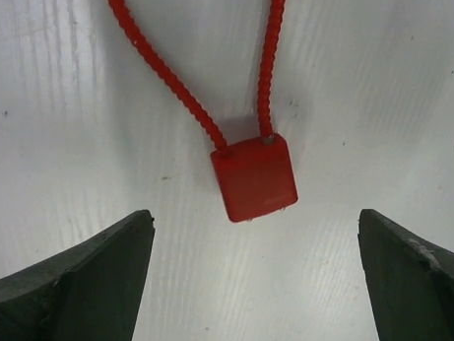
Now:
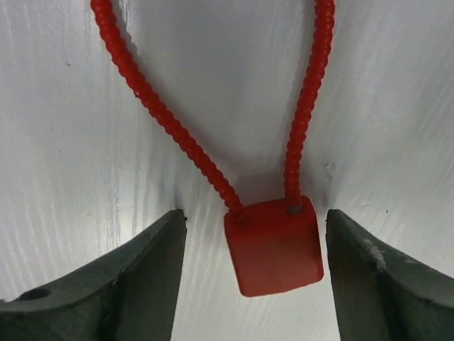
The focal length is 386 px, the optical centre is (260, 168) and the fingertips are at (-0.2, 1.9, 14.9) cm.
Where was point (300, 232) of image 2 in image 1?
[276, 161]
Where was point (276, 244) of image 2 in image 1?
[257, 170]
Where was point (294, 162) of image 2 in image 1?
[265, 98]
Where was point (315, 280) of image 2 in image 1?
[292, 202]
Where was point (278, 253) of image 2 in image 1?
[259, 178]
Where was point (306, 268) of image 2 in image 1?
[284, 191]
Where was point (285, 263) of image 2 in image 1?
[266, 188]
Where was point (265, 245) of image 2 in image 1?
[248, 172]
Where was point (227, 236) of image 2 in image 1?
[215, 169]
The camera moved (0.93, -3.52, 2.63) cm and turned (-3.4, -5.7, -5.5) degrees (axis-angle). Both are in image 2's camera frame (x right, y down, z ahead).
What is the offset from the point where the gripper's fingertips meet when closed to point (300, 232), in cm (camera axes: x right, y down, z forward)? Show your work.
Same point in image 1: (276, 161)
Lens distortion: small
Corrected for the turn = (276, 161) rotated by (3.4, 5.7, 5.5) degrees = (317, 141)
Shift in y = 141 - 232 = -91 px
Pixels from centre = 141 - 168 = -27 px
Depth = (focal length × move down - pixels from centre × move ahead) / shift = (386 × (-3.52) - (-27) × 2.63) / (-91) = (-1358.72 - (-71.01)) / (-91) = -1287.71 / (-91) = 14.2 cm
Right of the camera = (x - centre x) × depth / focal length = (300 - 260) × 14.2 / 386 = 1.5 cm
Down from the camera = (y - centre y) × depth / focal length = (232 - 168) × 14.2 / 386 = 2.4 cm
From the fingertips = (right, down, depth) - fingertips = (1.5, 2.4, 14.2) - (-0.2, 1.9, 14.9) = (1.7, 0.5, -0.7) cm
Between the fingers? yes
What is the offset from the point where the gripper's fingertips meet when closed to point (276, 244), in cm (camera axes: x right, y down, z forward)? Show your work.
Same point in image 1: (257, 170)
Lens distortion: small
Corrected for the turn = (257, 170) rotated by (3.4, 5.7, 5.5) degrees = (296, 149)
Shift in y = 149 - 244 = -95 px
Pixels from centre = 149 - 168 = -19 px
Depth = (focal length × move down - pixels from centre × move ahead) / shift = (386 × (-3.52) - (-19) × 2.63) / (-95) = (-1358.72 - (-49.97)) / (-95) = -1308.75 / (-95) = 13.8 cm
Right of the camera = (x - centre x) × depth / focal length = (276 - 260) × 13.8 / 386 = 0.6 cm
Down from the camera = (y - centre y) × depth / focal length = (244 - 168) × 13.8 / 386 = 2.7 cm
From the fingertips = (right, down, depth) - fingertips = (0.6, 2.7, 13.8) - (-0.2, 1.9, 14.9) = (0.8, 0.8, -1.1) cm
Between the fingers? yes
